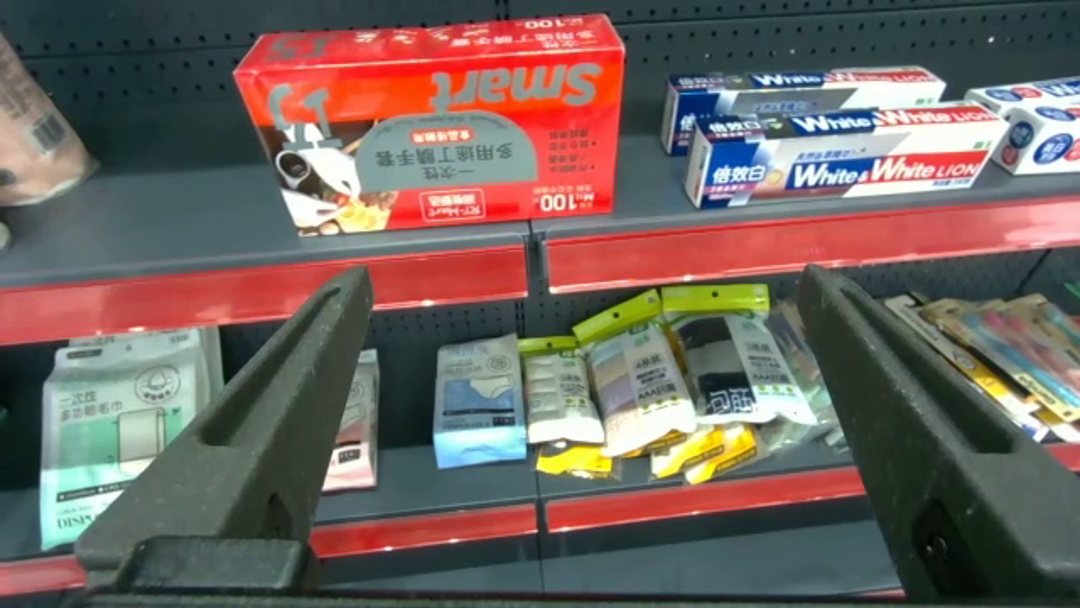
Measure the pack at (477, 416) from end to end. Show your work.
Actual span ≈ 18.2 cm
Opposite edges: (471, 341), (482, 462)
Span in pixels = √((482 - 471)² + (462 - 341)²) = 121 px
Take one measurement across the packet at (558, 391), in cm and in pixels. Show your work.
Actual span ≈ 9.1 cm
Opposite edges: (525, 395), (587, 388)
Span in pixels = √((587 - 525)² + (395 - 388)²) = 62 px
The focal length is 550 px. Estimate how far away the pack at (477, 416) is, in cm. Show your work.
Depth = focal length × actual span / span in pixels = 550 × 18.2 / 121 = 82.7 cm
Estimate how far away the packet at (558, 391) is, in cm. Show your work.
Depth = focal length × actual span / span in pixels = 550 × 9.1 / 62 = 80.7 cm
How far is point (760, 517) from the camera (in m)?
0.877
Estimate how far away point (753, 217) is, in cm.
43.0
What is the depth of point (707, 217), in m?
0.428
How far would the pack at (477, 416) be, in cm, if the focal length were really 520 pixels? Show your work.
Depth = focal length × actual span / span in pixels = 520 × 18.2 / 121 = 78.2 cm
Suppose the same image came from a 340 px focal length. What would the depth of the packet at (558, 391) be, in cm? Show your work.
Depth = focal length × actual span / span in pixels = 340 × 9.1 / 62 = 49.9 cm
